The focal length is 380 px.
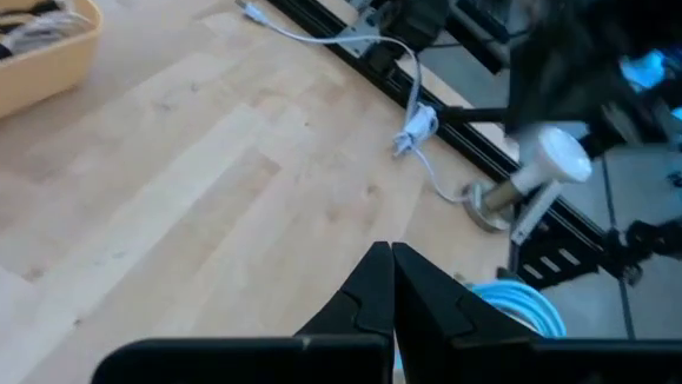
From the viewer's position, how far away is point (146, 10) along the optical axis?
509 mm

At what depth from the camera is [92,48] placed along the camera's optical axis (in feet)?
1.230

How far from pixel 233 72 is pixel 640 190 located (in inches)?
157.33

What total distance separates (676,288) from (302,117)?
345.0 cm

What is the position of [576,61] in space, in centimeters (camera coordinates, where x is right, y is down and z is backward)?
(15.8, -8.7, -24.8)

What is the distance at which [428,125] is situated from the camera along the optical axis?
62.3cm

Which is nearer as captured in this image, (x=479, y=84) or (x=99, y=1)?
(x=99, y=1)

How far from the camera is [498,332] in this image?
2.31 inches

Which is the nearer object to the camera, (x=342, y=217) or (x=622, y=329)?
(x=342, y=217)

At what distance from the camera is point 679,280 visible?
279.4 centimetres

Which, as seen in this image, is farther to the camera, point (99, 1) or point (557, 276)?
point (557, 276)

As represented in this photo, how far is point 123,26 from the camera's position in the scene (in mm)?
476

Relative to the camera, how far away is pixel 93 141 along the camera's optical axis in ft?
1.264

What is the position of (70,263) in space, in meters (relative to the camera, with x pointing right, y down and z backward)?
(-0.227, 0.060, -0.324)

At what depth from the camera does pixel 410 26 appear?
24.44 inches

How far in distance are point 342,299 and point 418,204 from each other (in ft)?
1.696

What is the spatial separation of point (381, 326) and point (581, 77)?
0.264m
